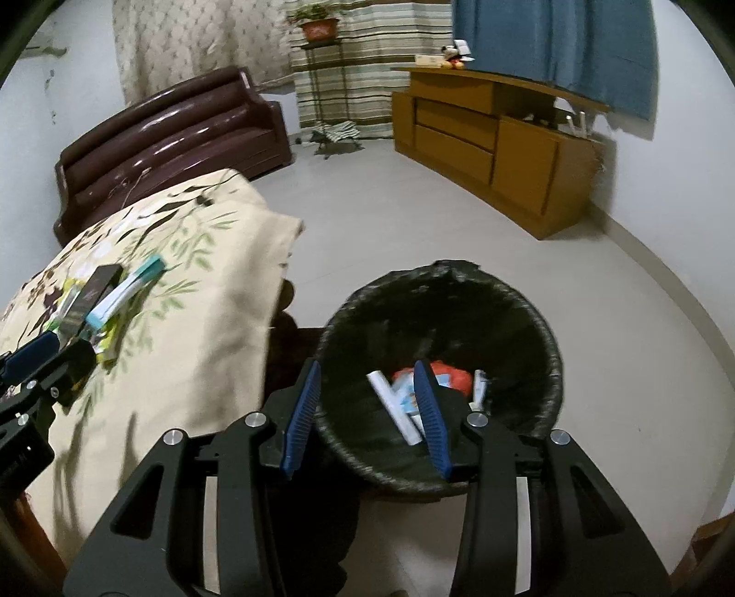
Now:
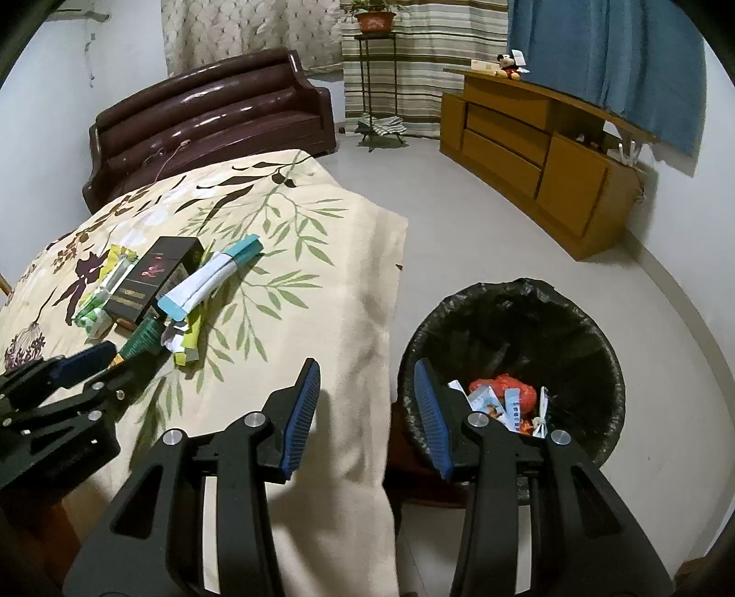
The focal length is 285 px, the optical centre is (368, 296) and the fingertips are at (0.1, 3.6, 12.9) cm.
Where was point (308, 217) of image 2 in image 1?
[205, 232]
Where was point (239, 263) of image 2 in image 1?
[144, 280]
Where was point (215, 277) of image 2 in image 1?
[125, 292]
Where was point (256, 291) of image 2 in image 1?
[156, 300]
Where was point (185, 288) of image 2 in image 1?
[104, 304]
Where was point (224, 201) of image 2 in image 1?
[151, 228]
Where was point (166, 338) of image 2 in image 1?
[93, 344]
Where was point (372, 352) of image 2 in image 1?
[240, 343]
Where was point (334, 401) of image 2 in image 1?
[190, 383]
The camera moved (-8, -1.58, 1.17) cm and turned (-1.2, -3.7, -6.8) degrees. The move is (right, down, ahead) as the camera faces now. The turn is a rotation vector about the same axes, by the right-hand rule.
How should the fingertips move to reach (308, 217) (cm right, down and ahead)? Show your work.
Match in image 1: (205, 232)
Lens distortion: too large to triangulate
Depth by eye ~ 22.9 cm
Right of the camera ~ -5.0 cm
Down from the camera ~ -6.6 cm
Offset = (right, down, depth) - fingertips = (-5.0, -6.6, 22.9) - (0.1, 3.6, 12.9) = (-5.1, -10.2, 10.0) cm
Would closing now pinch that exact spot? no
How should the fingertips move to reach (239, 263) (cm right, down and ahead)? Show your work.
Match in image 1: (144, 280)
Lens distortion: too large to triangulate
Depth by eye ~ 17.8 cm
Right of the camera ~ -8.8 cm
Down from the camera ~ -2.2 cm
Offset = (right, down, depth) - fingertips = (-8.8, -2.2, 17.8) - (0.1, 3.6, 12.9) = (-8.9, -5.8, 4.9) cm
Would closing now pinch that exact spot? no
